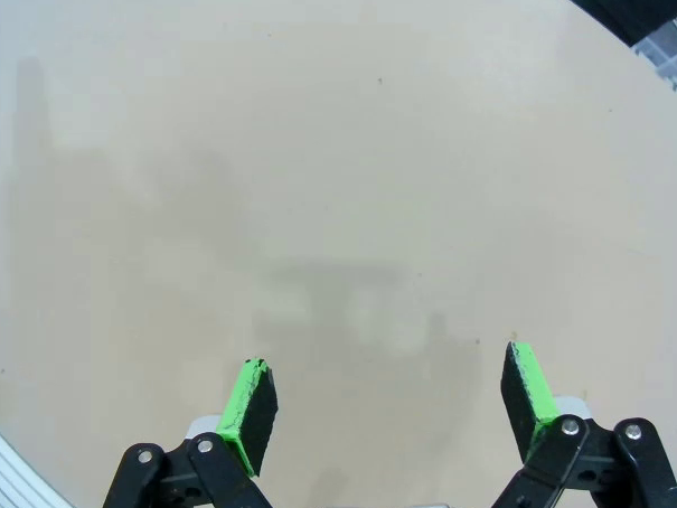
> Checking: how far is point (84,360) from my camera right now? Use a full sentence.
The camera is separated from point (84,360) by 250 millimetres.
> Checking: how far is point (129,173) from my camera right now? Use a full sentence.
The camera is separated from point (129,173) by 278 millimetres.
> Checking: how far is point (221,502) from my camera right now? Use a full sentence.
The camera is separated from point (221,502) by 74 millimetres.
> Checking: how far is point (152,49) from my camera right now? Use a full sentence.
The camera is separated from point (152,49) by 302 millimetres.
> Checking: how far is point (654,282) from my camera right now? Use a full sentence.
The camera is separated from point (654,282) by 258 millimetres.
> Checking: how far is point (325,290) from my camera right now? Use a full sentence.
The camera is separated from point (325,290) by 258 millimetres.
